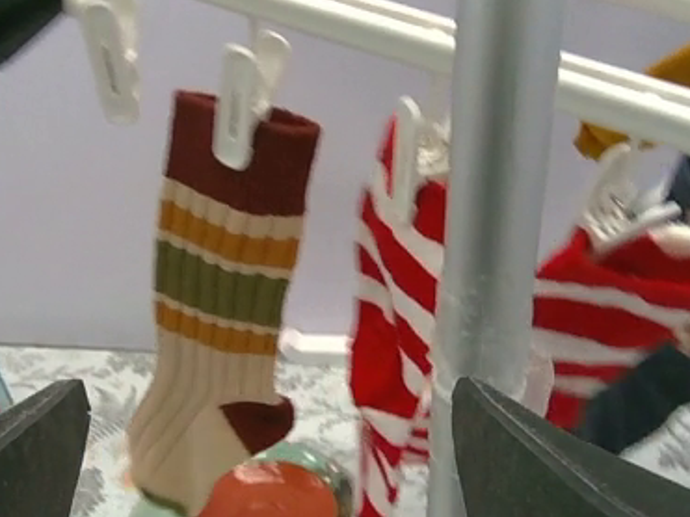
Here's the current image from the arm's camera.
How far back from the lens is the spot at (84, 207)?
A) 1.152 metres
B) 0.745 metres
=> B) 0.745 metres
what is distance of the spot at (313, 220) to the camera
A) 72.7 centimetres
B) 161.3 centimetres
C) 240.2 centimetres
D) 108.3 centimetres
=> A) 72.7 centimetres
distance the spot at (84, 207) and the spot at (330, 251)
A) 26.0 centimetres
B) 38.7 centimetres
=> A) 26.0 centimetres
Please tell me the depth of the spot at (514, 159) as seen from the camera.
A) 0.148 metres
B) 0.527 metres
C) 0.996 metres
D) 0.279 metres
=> A) 0.148 metres
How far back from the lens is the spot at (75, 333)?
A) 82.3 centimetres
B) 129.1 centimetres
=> A) 82.3 centimetres
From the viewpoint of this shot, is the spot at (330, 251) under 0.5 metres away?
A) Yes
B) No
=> B) No
